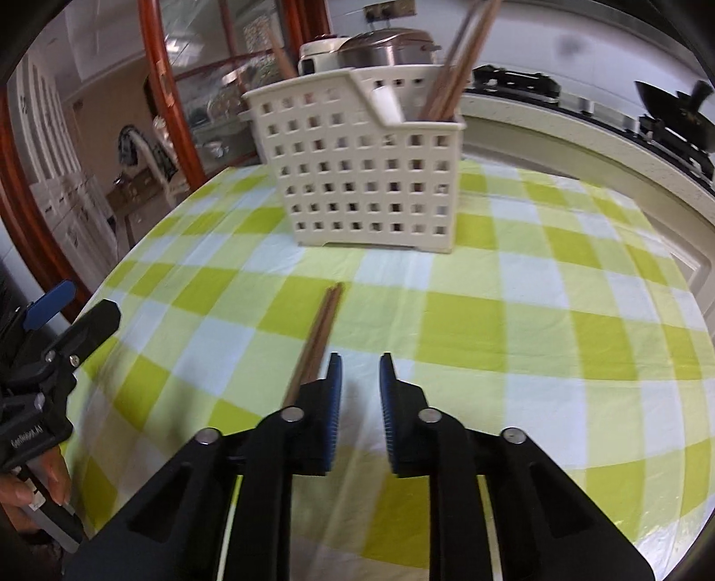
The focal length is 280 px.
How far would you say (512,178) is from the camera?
1.021 ft

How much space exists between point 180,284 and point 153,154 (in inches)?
83.02

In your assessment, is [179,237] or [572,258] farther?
[179,237]

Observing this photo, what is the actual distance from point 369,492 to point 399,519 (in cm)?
2.1

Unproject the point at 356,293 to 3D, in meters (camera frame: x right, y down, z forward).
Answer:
(-0.002, -0.002, 0.202)

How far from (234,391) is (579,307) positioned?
25.3 centimetres

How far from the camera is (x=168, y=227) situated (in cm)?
36.2

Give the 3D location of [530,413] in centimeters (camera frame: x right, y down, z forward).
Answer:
(9.5, 6.6, 12.1)

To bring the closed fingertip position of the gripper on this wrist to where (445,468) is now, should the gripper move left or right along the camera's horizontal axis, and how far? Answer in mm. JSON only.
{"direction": "right", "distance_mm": 20}

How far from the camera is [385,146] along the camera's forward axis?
163 millimetres

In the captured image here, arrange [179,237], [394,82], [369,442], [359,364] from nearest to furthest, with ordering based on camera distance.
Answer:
[369,442] < [359,364] < [394,82] < [179,237]

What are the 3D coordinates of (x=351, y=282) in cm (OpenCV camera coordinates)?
(-0.6, -1.0, 21.0)

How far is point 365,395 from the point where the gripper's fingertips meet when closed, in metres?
0.026

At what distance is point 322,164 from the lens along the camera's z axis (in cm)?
18.6

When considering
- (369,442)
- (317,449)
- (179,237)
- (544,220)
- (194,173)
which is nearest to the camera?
(317,449)

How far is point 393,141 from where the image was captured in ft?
0.521

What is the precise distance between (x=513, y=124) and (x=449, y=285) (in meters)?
0.367

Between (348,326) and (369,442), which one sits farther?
(348,326)

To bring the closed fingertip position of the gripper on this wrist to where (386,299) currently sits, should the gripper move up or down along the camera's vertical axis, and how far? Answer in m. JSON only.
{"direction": "up", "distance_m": 0.034}

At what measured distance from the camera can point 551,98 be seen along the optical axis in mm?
386

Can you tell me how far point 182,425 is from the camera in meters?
0.141

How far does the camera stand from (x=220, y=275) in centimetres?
24.3

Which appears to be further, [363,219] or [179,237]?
[179,237]

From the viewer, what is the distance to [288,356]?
0.172 metres

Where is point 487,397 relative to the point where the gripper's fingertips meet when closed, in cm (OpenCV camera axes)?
(7.0, 2.0, 0.5)

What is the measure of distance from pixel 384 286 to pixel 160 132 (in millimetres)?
3264
